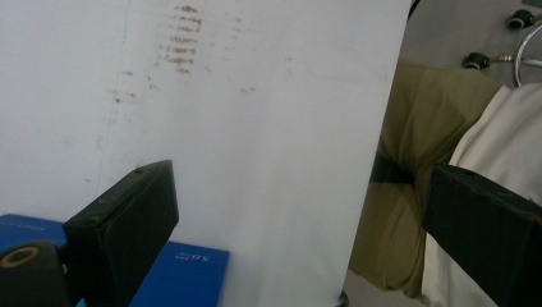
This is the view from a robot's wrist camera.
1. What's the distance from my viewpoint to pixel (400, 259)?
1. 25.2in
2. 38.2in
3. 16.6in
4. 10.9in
3
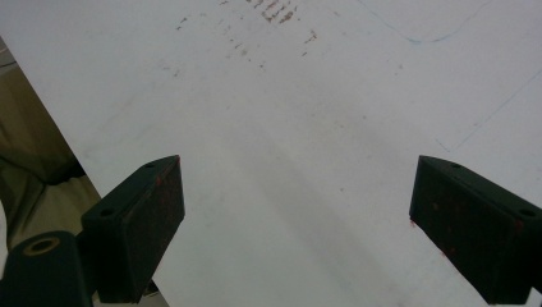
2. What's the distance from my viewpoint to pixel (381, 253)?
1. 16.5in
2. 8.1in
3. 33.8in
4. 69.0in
2
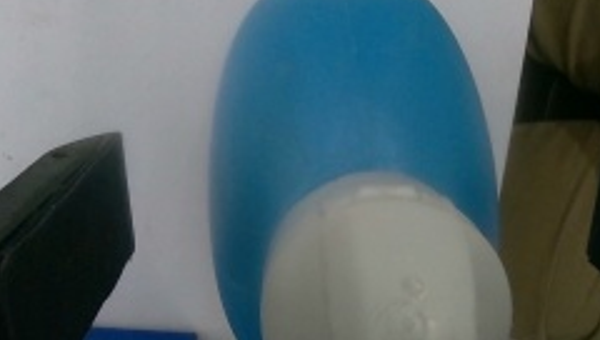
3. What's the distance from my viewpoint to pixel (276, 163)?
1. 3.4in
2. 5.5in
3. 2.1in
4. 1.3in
1
